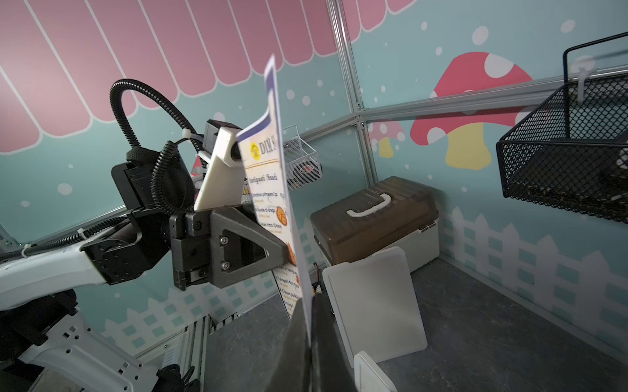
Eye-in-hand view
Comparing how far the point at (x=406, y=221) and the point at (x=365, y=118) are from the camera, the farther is the point at (x=365, y=118).
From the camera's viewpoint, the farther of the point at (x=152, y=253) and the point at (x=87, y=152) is the point at (x=87, y=152).
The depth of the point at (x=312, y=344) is 71 millimeters.
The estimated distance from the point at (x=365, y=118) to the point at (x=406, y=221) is 355 millimeters.
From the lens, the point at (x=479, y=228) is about 555 millimeters away.
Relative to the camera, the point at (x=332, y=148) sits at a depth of 796 millimeters.
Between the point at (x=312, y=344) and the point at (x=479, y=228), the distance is 649 millimeters.
